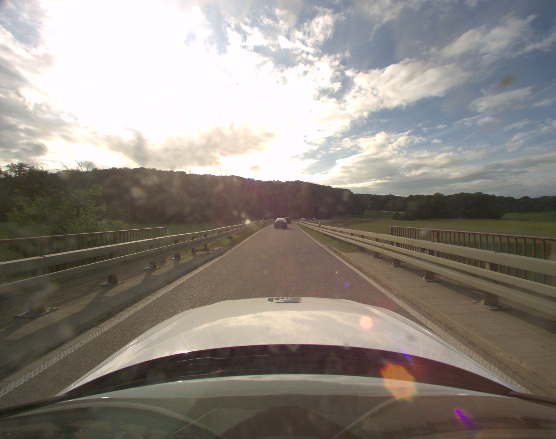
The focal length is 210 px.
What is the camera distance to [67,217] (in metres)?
12.0

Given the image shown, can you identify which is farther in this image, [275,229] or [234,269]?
[275,229]

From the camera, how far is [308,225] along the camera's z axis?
2580cm

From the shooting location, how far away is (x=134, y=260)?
469cm

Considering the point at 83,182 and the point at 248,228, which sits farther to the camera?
the point at 248,228

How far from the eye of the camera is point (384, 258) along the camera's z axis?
6512 mm

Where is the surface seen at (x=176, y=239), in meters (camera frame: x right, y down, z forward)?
(-3.58, 0.69, 7.06)

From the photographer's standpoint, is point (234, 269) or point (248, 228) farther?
point (248, 228)

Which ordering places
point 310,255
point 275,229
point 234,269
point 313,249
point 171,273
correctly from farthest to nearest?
point 275,229
point 313,249
point 310,255
point 234,269
point 171,273

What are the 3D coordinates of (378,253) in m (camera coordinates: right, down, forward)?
(3.21, 1.18, 6.94)

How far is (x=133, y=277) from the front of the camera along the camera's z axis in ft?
15.6

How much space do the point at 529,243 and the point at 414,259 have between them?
231 feet

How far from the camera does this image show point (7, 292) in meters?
2.58

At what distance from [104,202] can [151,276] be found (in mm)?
14005

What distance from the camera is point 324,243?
11.9 metres

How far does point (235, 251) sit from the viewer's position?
29.7 feet

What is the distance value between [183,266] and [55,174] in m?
12.0

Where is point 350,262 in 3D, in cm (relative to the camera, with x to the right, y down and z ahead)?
(221, 141, 666)

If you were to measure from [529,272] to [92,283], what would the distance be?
4106cm

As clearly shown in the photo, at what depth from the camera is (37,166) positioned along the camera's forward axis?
10.7 metres

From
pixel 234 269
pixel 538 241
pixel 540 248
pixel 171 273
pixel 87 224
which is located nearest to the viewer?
pixel 171 273

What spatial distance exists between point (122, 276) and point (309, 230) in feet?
62.1

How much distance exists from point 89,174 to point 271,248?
1161cm
